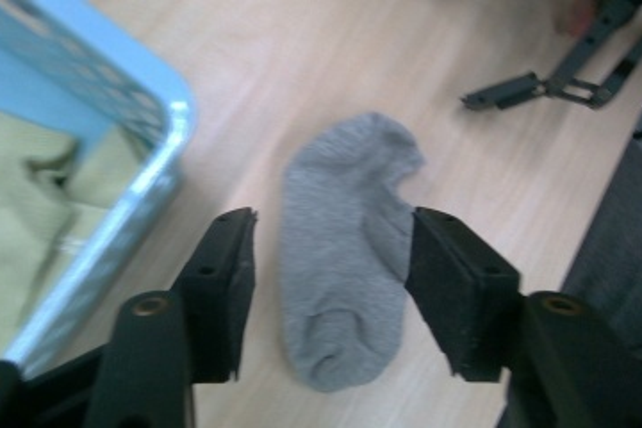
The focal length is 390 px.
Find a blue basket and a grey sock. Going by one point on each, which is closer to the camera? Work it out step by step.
Blue basket: pixel (95, 72), depth ≈ 14.0 cm
Grey sock: pixel (346, 216), depth ≈ 21.0 cm
Compare the depths: 14.0 < 21.0
Closer: blue basket
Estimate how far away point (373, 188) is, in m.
0.216
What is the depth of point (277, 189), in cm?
21.3
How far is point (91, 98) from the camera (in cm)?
17.8
